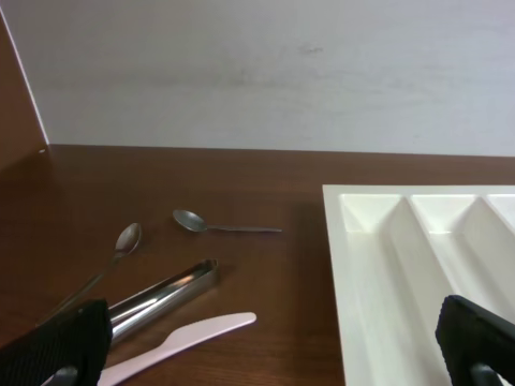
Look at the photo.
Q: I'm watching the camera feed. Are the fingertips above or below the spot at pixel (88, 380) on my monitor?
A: In the image, the fingertips are above the spot at pixel (88, 380).
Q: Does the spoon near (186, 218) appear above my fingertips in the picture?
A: Yes.
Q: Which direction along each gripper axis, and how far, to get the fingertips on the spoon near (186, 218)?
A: In the gripper's own frame, the offset from the fingertips to the spoon near (186, 218) is 110 mm to the left, 140 mm down and 295 mm forward.
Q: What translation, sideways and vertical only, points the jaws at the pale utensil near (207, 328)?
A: Go 58 mm to the left and 161 mm down.
